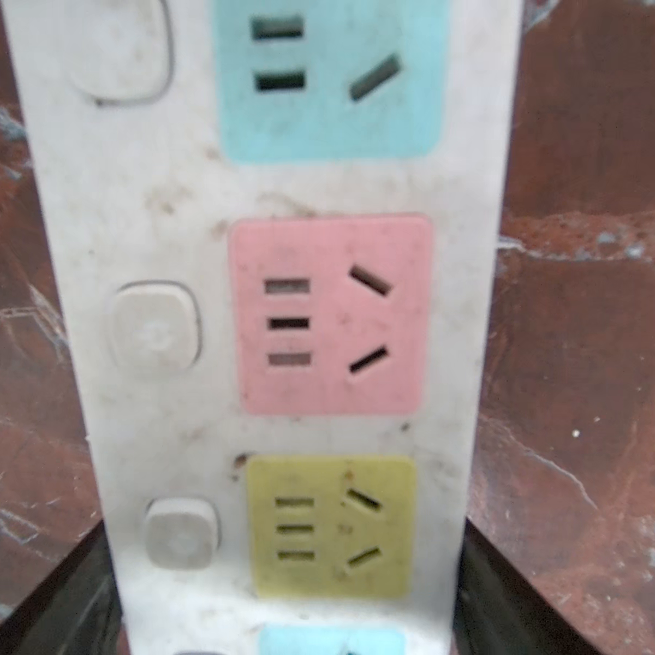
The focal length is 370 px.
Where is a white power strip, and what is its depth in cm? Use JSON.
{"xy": [267, 146], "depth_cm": 5.8}
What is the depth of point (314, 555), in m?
0.07
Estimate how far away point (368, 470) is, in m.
0.07
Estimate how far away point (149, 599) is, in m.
0.08
